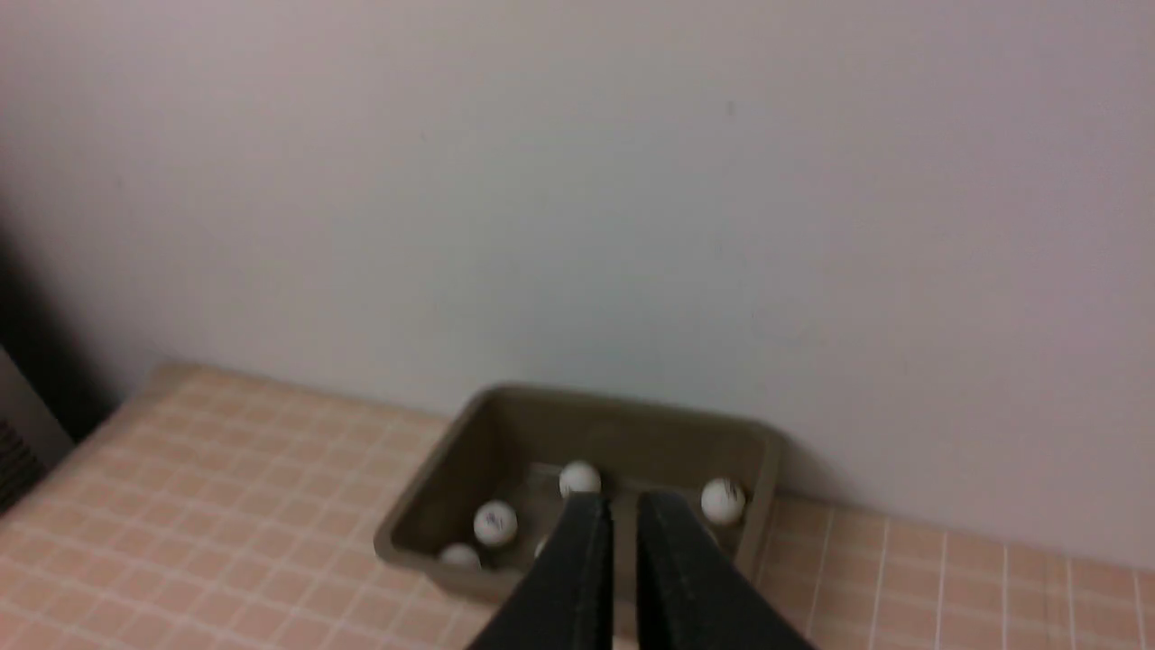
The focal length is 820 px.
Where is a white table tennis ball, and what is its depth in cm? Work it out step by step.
Location: (724, 497)
Edge pixels: (723, 478), (723, 524)
Apparent span = 524 - 478 = 46 px
True span ≈ 3.8 cm
Depth = focal length × true span / apparent span = 820 × 3.8 / 46 = 67.7 cm
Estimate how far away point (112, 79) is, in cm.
74.1
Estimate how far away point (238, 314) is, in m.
0.918
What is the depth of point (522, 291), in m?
0.715
